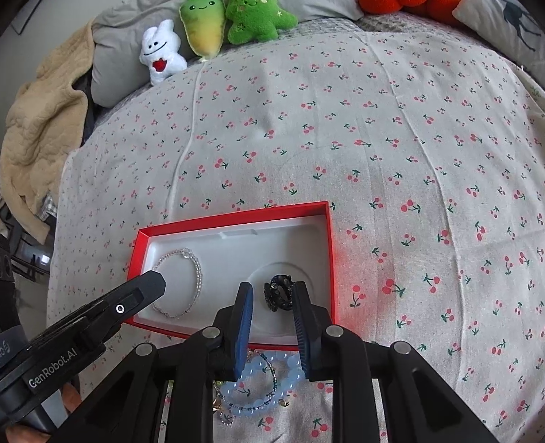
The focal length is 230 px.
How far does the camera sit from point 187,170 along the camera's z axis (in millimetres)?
272

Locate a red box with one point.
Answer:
[327,249]

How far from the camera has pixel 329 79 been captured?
26.2 centimetres

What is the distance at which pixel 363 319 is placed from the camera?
0.491 feet

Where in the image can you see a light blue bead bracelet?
(258,383)

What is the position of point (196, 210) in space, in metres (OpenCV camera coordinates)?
(-0.088, -0.014, 0.250)

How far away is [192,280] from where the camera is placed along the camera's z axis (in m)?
0.176

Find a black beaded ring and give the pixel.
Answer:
[278, 292]

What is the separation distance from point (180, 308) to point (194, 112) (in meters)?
0.299

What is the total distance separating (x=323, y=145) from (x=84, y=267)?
0.416 meters

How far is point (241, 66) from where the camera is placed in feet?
1.004

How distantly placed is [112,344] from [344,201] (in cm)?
32.7

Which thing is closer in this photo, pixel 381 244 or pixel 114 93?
pixel 381 244

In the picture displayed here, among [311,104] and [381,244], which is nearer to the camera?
[381,244]

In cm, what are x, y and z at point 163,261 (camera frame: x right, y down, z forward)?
(-10.4, 3.7, 19.5)

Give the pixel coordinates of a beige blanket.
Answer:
[39, 124]

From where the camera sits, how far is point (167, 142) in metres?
0.331

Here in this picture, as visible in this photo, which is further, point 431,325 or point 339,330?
point 431,325

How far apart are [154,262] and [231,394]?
14.5 centimetres

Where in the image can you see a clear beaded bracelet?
(197, 273)

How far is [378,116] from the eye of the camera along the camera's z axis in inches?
9.09

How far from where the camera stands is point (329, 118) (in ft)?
0.817
